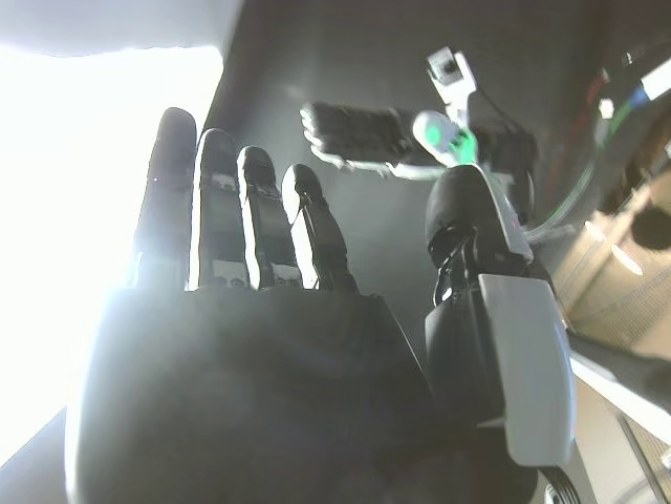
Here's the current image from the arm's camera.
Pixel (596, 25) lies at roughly 54 cm from the camera.
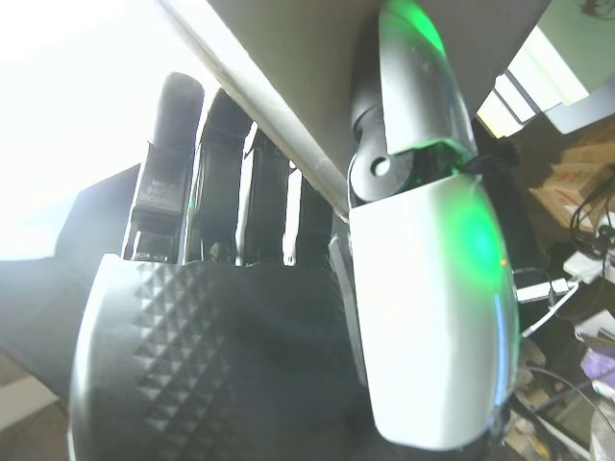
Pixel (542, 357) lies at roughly 118 cm from the camera.
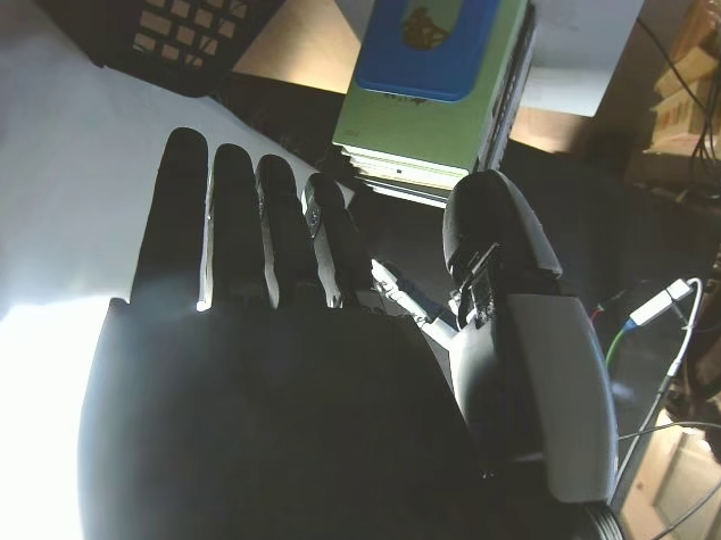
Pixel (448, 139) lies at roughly 35 cm from the camera.
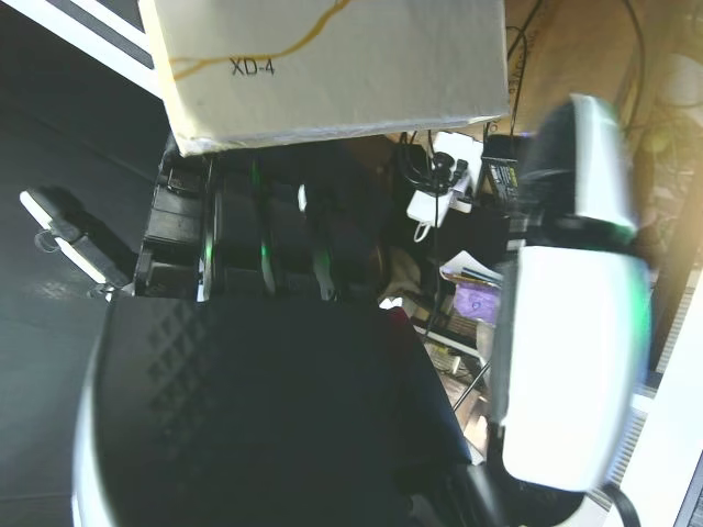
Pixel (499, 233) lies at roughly 64 cm from the camera.
